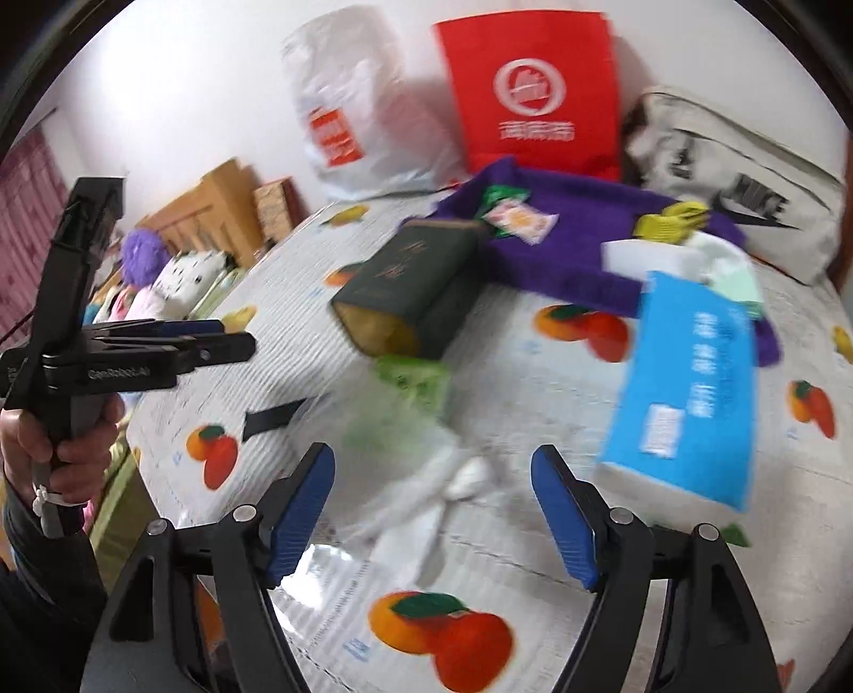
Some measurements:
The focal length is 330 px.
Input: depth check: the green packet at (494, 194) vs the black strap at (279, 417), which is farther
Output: the green packet
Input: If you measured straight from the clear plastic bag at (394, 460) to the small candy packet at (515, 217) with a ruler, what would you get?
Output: around 28.8cm
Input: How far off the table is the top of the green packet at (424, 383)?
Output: around 2.6cm
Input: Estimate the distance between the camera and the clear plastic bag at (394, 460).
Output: around 18.6cm
